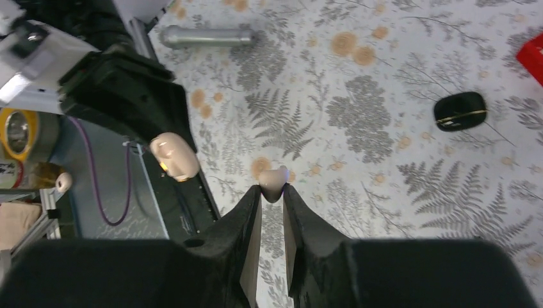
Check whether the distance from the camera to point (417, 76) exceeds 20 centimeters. yes
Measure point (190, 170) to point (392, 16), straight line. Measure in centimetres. 35.4 centimeters
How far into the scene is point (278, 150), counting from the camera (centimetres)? 46.1 centimeters
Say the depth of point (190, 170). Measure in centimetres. 27.9 centimeters
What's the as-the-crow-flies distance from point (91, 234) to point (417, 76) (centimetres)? 79.0 centimeters
